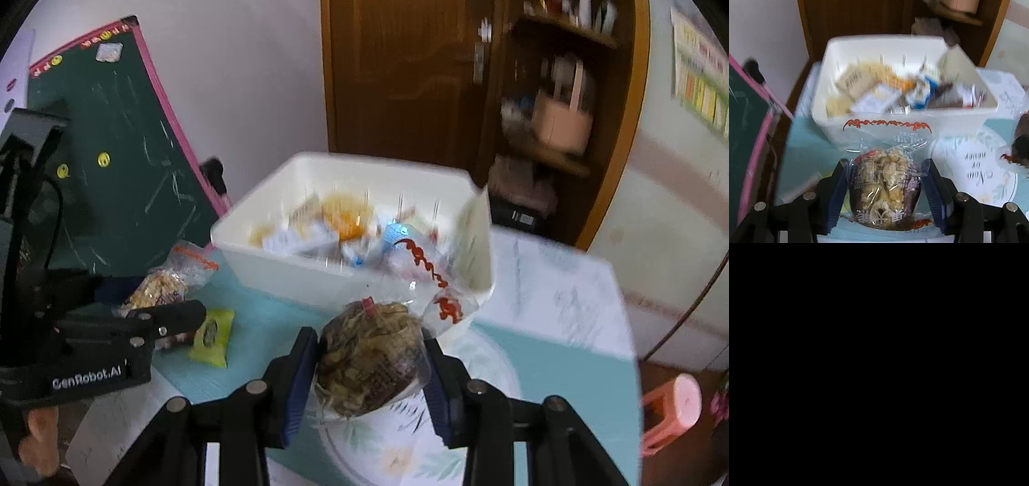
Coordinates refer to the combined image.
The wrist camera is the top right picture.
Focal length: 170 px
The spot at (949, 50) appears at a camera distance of 15.8 inches.
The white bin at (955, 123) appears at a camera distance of 10.7 inches.
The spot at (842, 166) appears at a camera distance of 4.4 inches.
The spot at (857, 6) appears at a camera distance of 44.9 inches.
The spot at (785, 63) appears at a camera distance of 42.1 inches.
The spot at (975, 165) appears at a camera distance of 11.0 inches.
